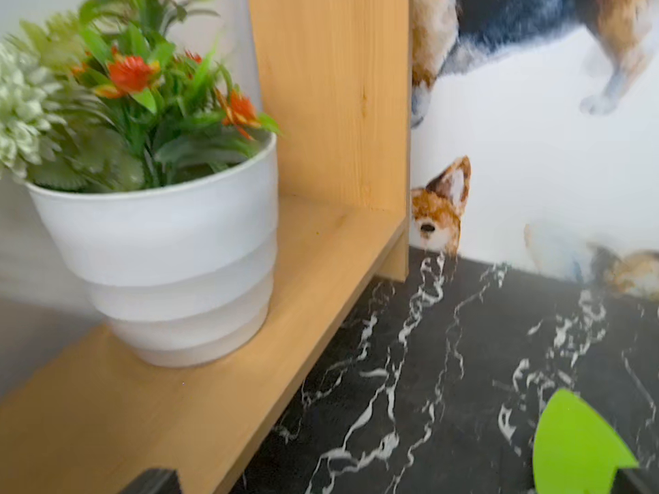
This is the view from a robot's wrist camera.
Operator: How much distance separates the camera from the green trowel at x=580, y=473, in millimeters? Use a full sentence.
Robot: From where the picture was taken, the green trowel at x=580, y=473 is about 273 mm away.
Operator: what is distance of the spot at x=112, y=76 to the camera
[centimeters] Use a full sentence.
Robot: From the viewpoint of this photo, the spot at x=112, y=76 is 23.6 cm away.
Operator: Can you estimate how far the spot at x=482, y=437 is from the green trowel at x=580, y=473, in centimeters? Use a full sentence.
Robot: The green trowel at x=580, y=473 and the spot at x=482, y=437 are 6.5 cm apart.
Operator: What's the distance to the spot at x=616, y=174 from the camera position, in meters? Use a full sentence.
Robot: From the lens, the spot at x=616, y=174 is about 0.408 m away.
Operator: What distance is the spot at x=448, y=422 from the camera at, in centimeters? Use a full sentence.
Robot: The camera sees the spot at x=448, y=422 at a depth of 32.6 cm.
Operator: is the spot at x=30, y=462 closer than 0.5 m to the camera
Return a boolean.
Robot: True
